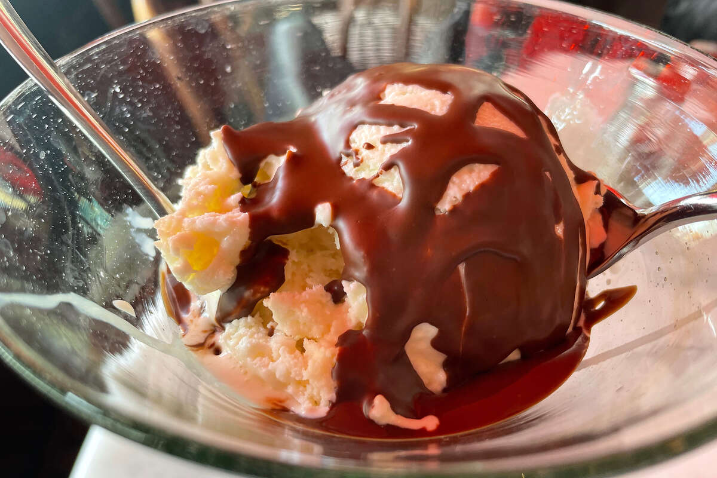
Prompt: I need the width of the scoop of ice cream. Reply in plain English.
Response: It's about 2.4 in across.

